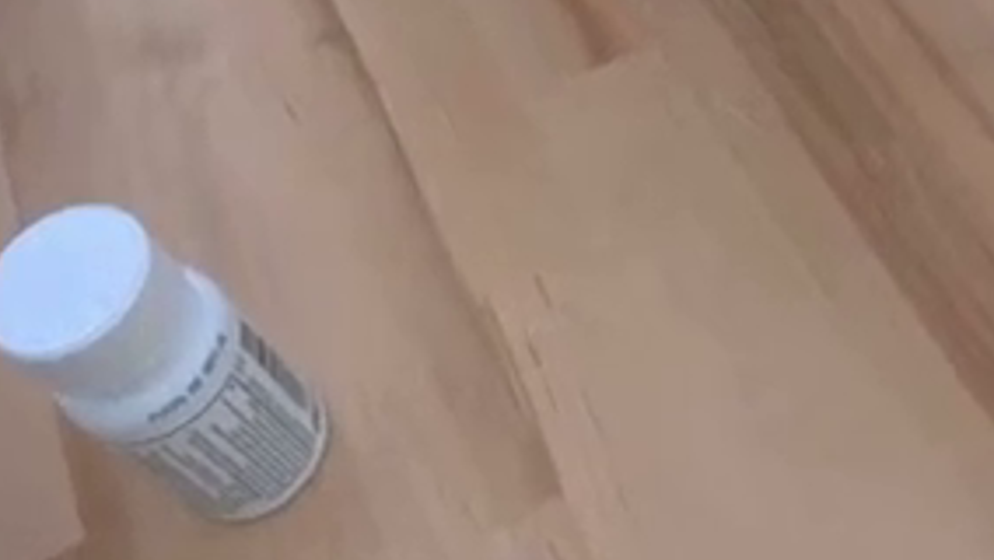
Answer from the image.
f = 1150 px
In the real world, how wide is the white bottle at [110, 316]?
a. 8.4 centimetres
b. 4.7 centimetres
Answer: b
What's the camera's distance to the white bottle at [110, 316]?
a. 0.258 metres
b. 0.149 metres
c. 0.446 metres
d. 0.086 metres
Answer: a
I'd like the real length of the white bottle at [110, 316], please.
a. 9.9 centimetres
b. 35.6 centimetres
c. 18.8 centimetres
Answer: a
